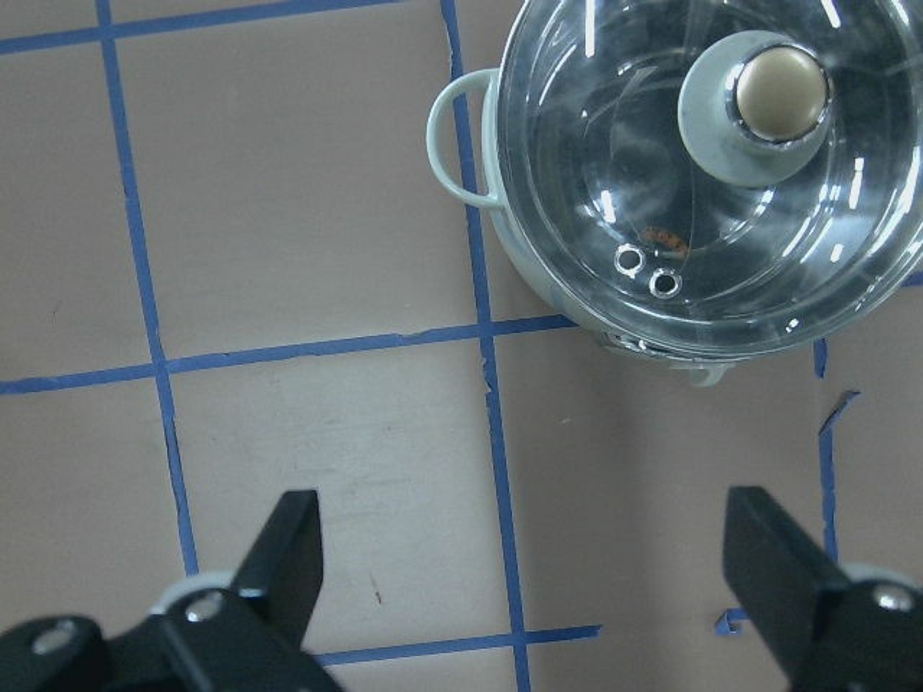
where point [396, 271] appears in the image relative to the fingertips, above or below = above
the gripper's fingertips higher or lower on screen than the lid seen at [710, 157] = lower
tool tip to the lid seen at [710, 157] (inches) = 8.4
